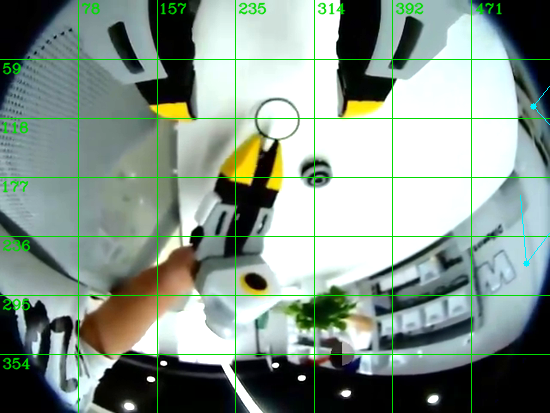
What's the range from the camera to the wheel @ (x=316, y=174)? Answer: 8.9 in
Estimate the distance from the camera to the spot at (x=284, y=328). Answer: 157.8 in
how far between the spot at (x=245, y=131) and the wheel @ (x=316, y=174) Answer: 4.1 in
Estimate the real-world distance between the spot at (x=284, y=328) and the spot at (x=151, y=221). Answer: 197.8 in
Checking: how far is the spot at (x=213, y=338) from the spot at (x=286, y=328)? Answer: 77.5 in
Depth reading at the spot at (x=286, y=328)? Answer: 158.7 in
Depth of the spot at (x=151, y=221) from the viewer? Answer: 11.1 in
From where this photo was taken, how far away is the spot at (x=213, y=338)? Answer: 142.7 in
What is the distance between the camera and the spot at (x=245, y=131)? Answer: 7.5 in
